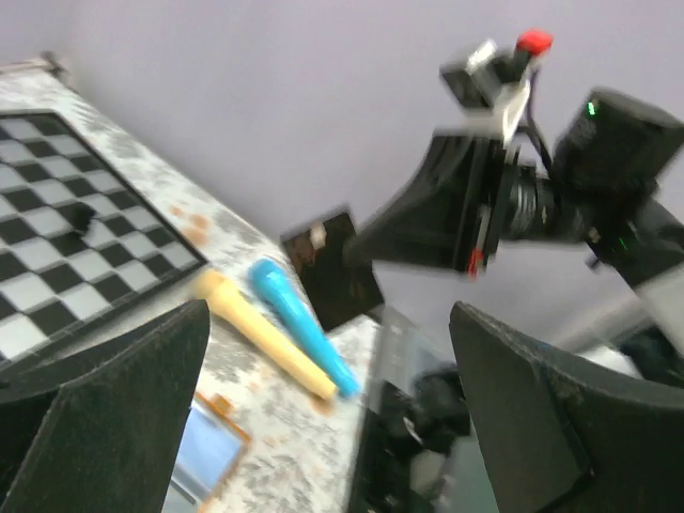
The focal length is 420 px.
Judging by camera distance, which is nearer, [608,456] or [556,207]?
[608,456]

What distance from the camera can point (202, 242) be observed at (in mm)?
612

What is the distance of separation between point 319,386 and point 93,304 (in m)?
0.285

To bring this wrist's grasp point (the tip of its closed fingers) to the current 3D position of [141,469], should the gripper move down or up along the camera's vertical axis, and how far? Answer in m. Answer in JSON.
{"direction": "down", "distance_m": 0.031}

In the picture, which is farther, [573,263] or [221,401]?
[573,263]

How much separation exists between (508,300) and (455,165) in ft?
1.870

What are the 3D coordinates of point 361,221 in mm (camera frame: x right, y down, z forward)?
(49, -68, 752)

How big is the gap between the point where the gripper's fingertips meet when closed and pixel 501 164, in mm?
189

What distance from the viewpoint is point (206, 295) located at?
0.538 metres

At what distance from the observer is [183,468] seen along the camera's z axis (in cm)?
39.3

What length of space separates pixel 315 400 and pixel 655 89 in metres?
0.598

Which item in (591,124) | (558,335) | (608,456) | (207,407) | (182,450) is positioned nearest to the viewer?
(608,456)

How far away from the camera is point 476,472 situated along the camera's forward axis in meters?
0.662

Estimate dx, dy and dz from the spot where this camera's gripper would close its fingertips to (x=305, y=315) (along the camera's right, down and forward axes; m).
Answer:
(-0.040, 0.062, 0.456)

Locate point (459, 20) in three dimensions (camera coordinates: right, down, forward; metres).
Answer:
(0.164, -0.315, 0.546)

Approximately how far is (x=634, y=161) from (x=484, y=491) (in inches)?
22.19

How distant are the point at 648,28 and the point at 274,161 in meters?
0.548

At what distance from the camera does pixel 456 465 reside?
644mm

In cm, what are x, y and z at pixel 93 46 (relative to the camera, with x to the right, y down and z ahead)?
(-41.2, -36.5, 70.7)

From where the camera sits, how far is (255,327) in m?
0.537

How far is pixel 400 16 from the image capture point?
0.565m

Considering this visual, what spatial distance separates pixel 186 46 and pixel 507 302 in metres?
0.715

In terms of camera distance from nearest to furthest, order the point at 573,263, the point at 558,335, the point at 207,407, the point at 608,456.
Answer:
the point at 608,456, the point at 207,407, the point at 573,263, the point at 558,335

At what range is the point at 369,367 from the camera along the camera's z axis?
0.661m

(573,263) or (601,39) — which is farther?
(573,263)

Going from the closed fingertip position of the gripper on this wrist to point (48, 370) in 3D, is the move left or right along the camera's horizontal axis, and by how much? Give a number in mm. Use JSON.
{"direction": "left", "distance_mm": 55}

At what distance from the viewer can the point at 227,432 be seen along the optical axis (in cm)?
44.7
